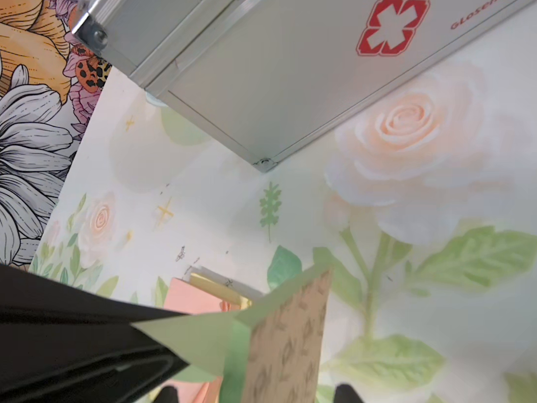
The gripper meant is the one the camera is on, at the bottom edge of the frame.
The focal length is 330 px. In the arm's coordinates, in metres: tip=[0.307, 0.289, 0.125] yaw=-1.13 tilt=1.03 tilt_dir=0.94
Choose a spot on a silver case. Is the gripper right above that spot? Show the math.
Silver case: at (219, 14)
Going straight down, the gripper lands at: (391, 378)
Error right in the picture: about -0.023 m
Error up in the picture: about 0.158 m
Picture right, in the arm's axes = (cos(yaw), sin(yaw)) = (cos(-1.13), sin(-1.13)) = (0.427, -0.904)
Picture up, in the arm's axes = (-sin(yaw), cos(yaw)) = (0.904, 0.427)
Move = error right * picture right + error up * picture up = -0.023 * (0.427, -0.904) + 0.158 * (0.904, 0.427) = (0.133, 0.088) m
New position = tip + move = (0.307, 0.289) + (0.133, 0.088) = (0.440, 0.377) m
Length of the move = sqrt(0.133^2 + 0.088^2) = 0.159 m
Lined up (within 0.02 m)? 0.159 >= 0.02, so no
